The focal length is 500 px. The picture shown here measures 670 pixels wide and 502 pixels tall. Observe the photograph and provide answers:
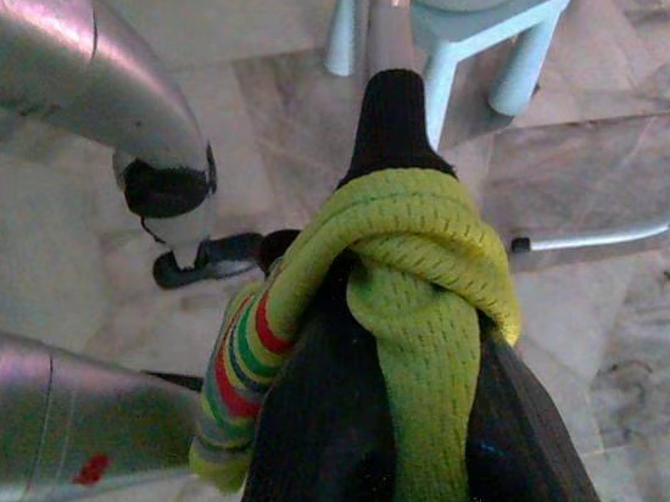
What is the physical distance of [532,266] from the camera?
84.5cm

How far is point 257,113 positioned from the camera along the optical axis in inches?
37.14

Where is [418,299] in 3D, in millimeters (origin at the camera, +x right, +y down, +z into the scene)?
(10, 6, 61)

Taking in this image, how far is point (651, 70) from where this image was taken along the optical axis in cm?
103.6

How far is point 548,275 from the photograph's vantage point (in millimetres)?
839

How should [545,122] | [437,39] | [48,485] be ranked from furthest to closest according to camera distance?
[545,122], [437,39], [48,485]

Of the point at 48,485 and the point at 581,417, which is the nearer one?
the point at 48,485

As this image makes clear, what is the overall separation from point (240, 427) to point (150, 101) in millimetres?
319

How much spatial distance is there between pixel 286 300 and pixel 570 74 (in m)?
1.14

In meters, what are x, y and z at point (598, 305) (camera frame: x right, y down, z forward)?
(0.450, 0.093, 0.821)

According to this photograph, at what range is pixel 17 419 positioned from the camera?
0.839 ft

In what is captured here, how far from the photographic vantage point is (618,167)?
0.93 meters

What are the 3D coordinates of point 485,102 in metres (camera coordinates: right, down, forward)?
(0.304, -0.298, 0.978)

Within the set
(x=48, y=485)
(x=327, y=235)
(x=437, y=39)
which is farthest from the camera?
(x=437, y=39)

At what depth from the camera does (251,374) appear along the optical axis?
90 mm

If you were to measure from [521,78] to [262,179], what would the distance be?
0.51 meters

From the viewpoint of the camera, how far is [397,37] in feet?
0.33

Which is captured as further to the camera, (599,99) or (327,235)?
(599,99)

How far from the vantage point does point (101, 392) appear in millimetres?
304

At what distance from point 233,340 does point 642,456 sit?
85.3 cm

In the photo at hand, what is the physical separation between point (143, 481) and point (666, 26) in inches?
53.10

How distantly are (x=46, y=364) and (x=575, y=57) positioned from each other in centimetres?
112.9
